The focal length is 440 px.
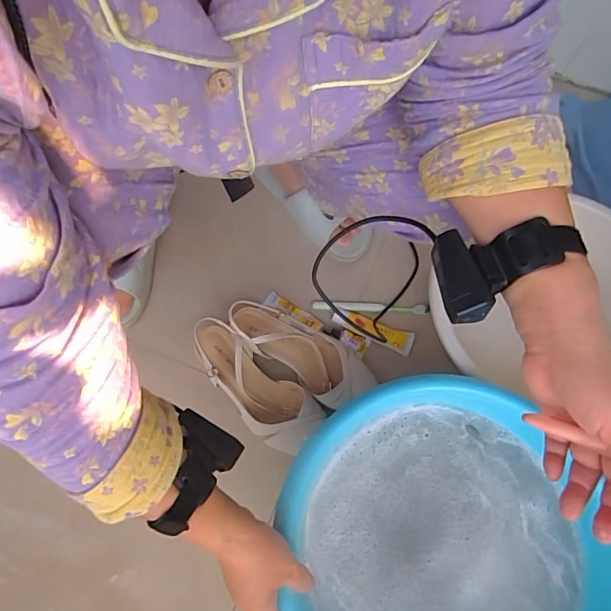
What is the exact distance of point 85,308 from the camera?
28.9 cm

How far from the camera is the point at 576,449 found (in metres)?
0.347

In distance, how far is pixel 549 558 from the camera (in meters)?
0.509

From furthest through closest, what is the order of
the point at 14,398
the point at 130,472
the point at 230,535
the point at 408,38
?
the point at 230,535
the point at 130,472
the point at 14,398
the point at 408,38

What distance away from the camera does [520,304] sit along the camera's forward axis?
320 mm

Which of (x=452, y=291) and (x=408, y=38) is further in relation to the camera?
(x=452, y=291)

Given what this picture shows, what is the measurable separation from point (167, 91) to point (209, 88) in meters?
0.036

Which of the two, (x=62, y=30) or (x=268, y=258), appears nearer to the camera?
(x=62, y=30)

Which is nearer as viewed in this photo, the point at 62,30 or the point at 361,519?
the point at 62,30

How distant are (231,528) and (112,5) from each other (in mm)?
373

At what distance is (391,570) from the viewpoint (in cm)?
49.8

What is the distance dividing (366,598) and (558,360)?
14.13 inches

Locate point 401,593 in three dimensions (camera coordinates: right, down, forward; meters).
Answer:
(0.106, 0.318, 0.491)

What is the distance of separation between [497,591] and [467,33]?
0.539m

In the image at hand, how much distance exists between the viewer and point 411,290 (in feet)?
2.344

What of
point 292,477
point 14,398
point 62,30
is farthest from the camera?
point 292,477

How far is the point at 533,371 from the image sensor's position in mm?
320

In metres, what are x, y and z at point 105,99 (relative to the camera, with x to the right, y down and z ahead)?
(-0.111, -0.115, 0.247)

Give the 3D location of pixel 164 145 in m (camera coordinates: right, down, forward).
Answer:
(-0.083, -0.094, 0.260)

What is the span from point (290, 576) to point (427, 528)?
178 millimetres

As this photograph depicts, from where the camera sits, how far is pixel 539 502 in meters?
0.521

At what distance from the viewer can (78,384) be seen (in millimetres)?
292

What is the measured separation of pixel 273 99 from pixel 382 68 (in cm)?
6.8
